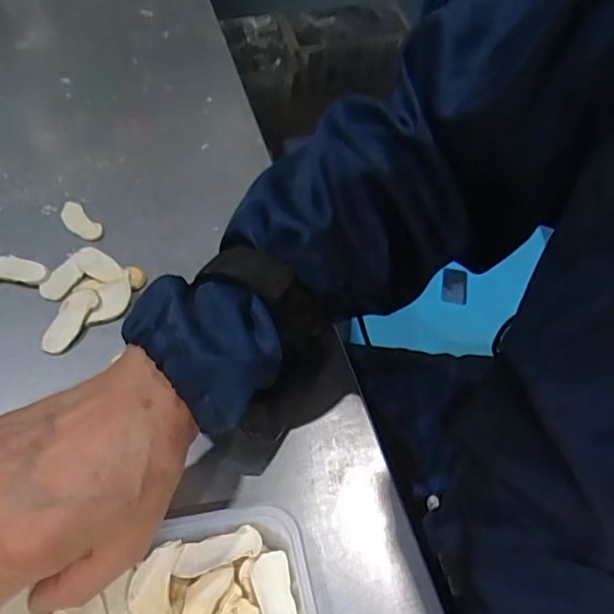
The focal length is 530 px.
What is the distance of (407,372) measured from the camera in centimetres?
46.3

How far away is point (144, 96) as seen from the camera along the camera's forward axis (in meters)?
0.547

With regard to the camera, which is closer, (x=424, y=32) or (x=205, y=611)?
(x=205, y=611)

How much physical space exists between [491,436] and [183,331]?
0.187 m

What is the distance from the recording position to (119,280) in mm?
388

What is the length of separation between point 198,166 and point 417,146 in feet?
0.893

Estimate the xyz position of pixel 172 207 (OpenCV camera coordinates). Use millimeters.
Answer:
(-117, -84, 456)

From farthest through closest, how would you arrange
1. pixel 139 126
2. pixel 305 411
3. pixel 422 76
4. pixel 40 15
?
pixel 40 15 > pixel 139 126 > pixel 305 411 > pixel 422 76

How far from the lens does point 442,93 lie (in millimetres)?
275

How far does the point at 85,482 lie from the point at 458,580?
0.229 m

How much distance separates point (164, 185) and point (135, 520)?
1.062ft

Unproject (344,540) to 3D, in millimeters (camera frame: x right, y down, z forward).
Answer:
(20, 131, 293)

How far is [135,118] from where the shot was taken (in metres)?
0.522

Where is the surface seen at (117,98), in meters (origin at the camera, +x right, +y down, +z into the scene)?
(-0.195, -0.212, 0.545)

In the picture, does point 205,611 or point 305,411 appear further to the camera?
point 305,411

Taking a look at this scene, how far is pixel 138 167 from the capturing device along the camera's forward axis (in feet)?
1.567

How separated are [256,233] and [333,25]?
1.462 m

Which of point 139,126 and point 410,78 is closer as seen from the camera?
point 410,78

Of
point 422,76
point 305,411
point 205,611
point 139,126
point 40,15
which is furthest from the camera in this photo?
point 40,15

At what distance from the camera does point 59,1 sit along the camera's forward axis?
0.693 metres

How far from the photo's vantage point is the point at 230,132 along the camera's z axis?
539mm

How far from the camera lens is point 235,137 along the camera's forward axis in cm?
53.5

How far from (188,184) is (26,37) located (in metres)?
0.321
